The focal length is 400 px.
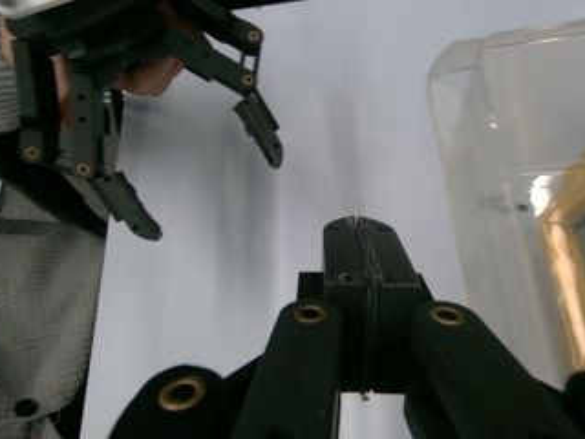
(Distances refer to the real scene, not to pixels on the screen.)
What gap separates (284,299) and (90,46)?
192 millimetres

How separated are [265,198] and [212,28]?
5.64 inches

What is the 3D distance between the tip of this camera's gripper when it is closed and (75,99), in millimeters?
164

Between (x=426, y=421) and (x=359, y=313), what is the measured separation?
0.02 metres

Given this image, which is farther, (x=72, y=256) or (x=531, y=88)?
(x=72, y=256)

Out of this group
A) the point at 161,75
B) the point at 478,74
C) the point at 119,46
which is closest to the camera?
the point at 478,74

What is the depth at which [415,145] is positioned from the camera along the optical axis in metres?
0.32

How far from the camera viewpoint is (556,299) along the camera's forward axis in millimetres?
247

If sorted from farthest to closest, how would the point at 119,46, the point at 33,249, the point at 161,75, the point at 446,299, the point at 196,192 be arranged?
the point at 33,249 → the point at 196,192 → the point at 446,299 → the point at 161,75 → the point at 119,46

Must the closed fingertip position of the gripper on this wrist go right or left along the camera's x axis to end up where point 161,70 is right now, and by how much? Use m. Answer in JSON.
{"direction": "left", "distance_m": 0.092}

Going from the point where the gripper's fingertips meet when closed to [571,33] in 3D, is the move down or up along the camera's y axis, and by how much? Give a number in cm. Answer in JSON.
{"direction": "up", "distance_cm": 5.6}

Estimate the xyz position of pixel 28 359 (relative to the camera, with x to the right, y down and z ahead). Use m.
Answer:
(-0.228, 0.121, 0.356)

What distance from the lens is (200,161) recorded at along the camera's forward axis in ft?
1.14

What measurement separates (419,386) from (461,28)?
0.37 metres

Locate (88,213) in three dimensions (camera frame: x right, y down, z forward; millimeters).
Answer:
(-264, -8, 531)

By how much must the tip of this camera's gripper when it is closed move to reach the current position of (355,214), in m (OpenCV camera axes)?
(0.034, -0.010, 0.194)

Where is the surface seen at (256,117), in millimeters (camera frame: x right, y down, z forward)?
(-18, -53, 211)

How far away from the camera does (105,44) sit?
19.4 centimetres

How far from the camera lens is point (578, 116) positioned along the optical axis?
0.14 m

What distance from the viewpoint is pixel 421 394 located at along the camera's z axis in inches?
2.84

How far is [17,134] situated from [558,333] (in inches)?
19.48

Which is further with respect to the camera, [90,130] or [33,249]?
[33,249]

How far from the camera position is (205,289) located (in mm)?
303

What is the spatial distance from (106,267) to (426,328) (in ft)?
1.00

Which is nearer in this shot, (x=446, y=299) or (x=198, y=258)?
(x=446, y=299)

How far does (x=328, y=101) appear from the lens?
349 mm

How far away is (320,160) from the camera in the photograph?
328 mm
